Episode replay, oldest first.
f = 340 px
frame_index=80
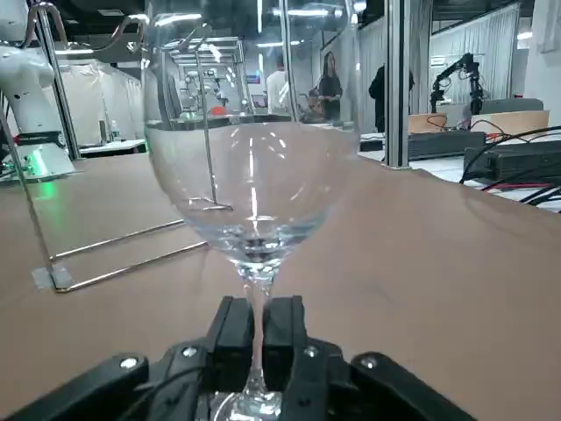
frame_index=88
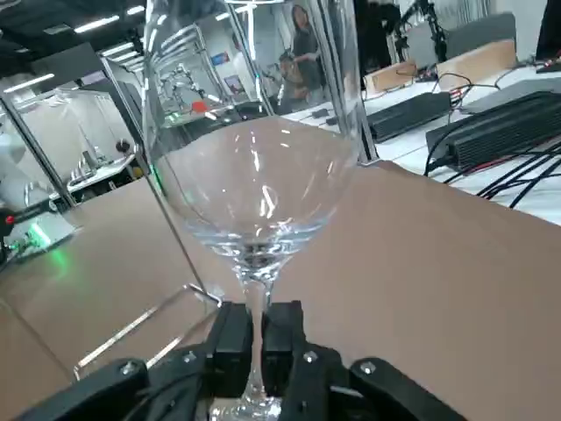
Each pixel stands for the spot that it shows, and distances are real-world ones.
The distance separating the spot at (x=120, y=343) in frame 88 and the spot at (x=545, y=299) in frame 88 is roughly 20.8in.
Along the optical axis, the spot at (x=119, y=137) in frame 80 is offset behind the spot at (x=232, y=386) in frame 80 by 126.8in.
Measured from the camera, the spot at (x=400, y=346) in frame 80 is 8.6in away.
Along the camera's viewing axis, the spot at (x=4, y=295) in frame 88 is 34.1in out.
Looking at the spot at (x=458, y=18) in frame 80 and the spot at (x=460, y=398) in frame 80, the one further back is the spot at (x=458, y=18) in frame 80.
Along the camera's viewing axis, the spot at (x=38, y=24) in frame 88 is 201.2in out.
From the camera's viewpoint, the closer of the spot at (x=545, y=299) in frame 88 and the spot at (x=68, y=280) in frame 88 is the spot at (x=545, y=299) in frame 88.
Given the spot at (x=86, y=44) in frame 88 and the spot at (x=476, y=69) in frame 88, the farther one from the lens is the spot at (x=86, y=44) in frame 88.
